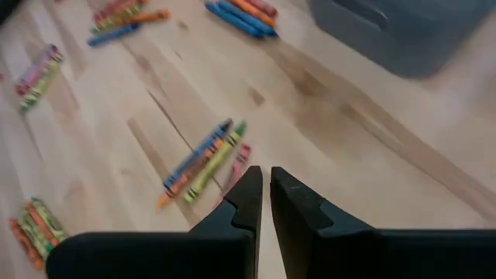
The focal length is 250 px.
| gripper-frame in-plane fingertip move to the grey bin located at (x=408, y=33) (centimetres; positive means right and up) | [8.4, 6.1] |
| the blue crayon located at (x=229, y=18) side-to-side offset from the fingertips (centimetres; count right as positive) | -2.9 |
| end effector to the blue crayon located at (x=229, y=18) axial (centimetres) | 20.1 |
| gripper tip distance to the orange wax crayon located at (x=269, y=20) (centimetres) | 19.5 |
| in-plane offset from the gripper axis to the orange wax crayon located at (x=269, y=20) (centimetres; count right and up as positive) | [1.1, 7.7] |
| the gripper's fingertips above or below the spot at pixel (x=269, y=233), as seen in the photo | above |
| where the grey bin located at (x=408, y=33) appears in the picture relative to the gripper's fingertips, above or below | above |
